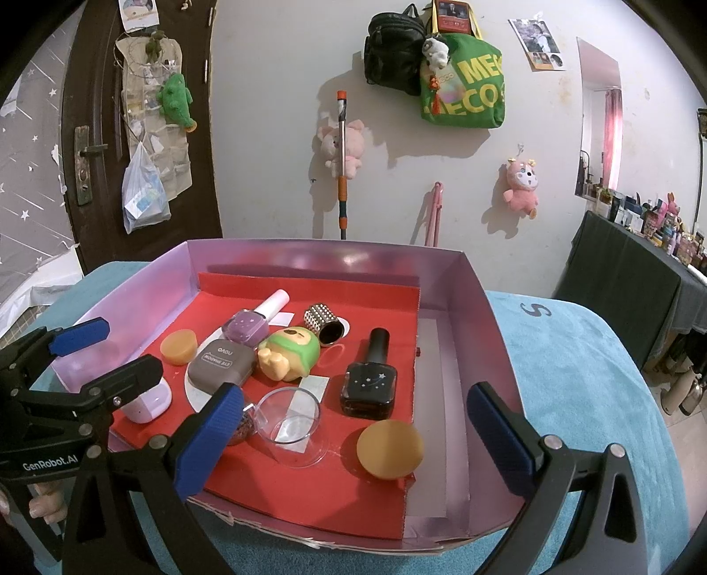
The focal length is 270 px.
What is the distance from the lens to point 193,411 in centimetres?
16.5

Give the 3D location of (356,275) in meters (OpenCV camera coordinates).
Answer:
(0.002, -0.031, 0.264)

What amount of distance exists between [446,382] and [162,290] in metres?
0.30

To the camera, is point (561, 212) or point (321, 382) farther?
point (561, 212)

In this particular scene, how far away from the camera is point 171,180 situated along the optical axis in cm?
82.1

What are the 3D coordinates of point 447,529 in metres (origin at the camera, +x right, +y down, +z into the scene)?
(0.051, 0.121, 0.103)

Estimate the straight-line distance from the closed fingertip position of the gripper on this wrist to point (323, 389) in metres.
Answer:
0.07

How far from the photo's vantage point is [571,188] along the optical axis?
0.86 m

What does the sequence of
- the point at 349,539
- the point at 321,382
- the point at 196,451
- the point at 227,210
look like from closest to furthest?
1. the point at 196,451
2. the point at 349,539
3. the point at 321,382
4. the point at 227,210

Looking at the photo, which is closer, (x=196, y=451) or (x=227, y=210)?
(x=196, y=451)

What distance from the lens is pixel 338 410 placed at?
0.17 m

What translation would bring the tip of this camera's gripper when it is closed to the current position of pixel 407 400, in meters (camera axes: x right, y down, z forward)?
(0.036, 0.029, 0.049)

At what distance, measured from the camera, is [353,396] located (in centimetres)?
16.0

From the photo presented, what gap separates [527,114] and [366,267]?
1.16 metres

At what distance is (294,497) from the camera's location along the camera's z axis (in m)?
0.12

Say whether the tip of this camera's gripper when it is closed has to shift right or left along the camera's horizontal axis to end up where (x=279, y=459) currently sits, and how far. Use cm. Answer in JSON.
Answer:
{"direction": "left", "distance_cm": 4.6}

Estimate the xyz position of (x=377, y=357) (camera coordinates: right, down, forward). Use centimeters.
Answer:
(1.7, 3.6, 19.1)

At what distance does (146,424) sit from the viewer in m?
0.14

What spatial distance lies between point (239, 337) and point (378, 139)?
1.04m

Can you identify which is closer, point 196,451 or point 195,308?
point 196,451

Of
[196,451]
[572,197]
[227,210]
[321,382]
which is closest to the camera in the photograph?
[196,451]

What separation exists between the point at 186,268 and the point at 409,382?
282 mm

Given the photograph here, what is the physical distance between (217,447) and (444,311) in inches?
9.44

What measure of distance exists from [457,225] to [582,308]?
905mm

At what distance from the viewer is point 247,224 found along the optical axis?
4.124 ft

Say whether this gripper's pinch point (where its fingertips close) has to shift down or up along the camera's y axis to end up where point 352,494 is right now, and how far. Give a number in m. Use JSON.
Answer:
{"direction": "down", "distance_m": 0.067}

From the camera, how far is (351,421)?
16.7cm
